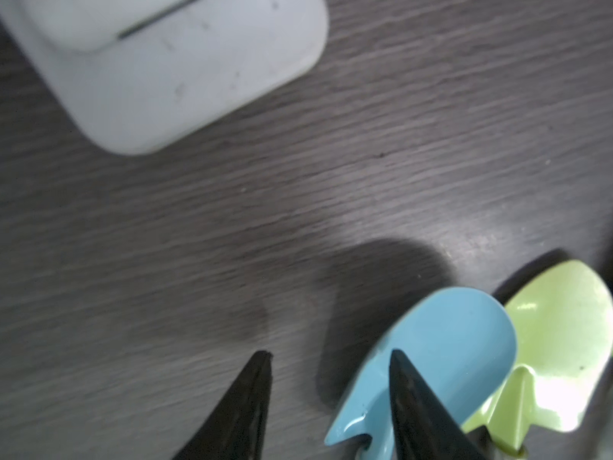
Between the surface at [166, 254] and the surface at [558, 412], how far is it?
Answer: Roughly 8.1 inches.
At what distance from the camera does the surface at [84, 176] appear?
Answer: It's roughly 3.0 inches from the lens.
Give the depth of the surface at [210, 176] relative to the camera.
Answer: Close to 3.1 inches.
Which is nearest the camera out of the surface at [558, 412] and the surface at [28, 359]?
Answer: The closer one is the surface at [28, 359].
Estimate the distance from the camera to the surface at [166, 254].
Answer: Depth: 3.4 inches.
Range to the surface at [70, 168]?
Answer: 3.0 inches.
